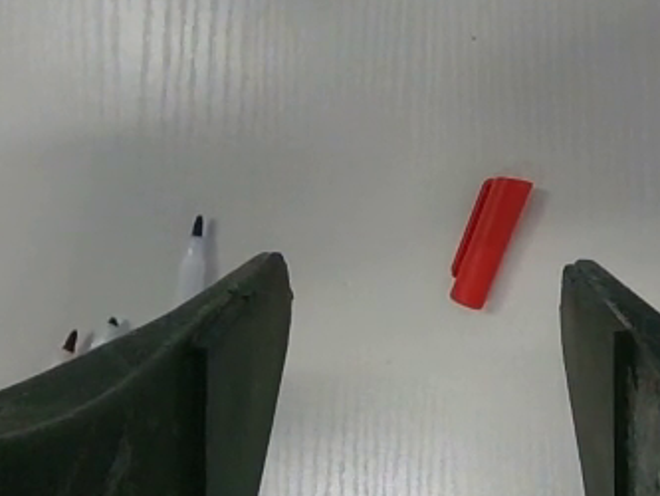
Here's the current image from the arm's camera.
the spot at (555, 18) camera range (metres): 0.227
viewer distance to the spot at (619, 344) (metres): 0.099
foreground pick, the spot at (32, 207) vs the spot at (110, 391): spot at (110, 391)
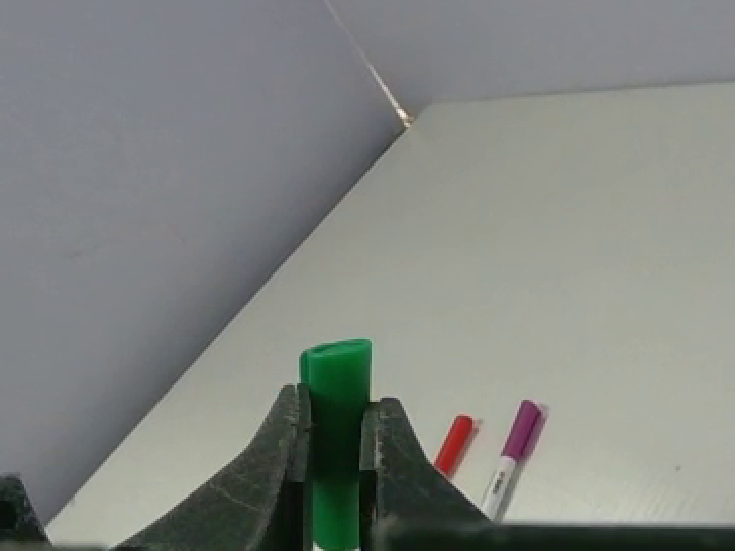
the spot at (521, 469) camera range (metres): 0.460
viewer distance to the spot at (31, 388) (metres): 0.737
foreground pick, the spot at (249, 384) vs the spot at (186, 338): spot at (249, 384)
